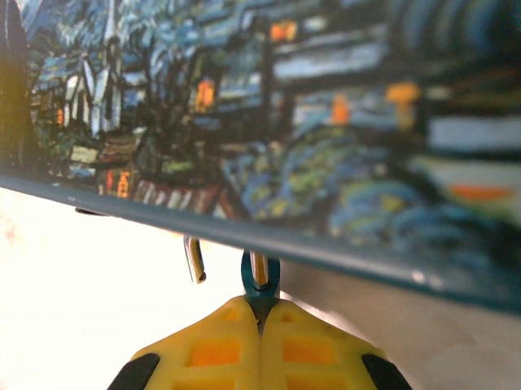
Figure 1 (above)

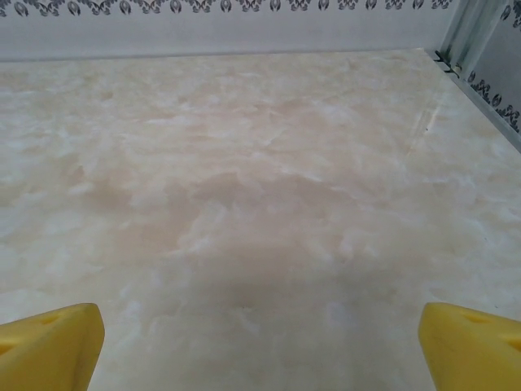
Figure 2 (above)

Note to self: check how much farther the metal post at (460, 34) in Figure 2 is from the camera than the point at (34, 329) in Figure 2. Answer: 33.6 cm
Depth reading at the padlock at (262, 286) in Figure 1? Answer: 9.2 cm
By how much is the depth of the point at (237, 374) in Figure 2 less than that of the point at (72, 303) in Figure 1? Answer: 6.4 cm
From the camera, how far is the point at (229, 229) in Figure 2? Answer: 21.5 cm
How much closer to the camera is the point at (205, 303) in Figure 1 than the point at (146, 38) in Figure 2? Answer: 26.5 cm
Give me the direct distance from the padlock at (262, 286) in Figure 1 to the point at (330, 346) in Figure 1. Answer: 2.8 cm
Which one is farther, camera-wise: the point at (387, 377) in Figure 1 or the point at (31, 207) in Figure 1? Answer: The point at (31, 207) in Figure 1
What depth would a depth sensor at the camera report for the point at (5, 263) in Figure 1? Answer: 31.6 cm
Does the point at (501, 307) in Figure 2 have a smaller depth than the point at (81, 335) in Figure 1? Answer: Yes
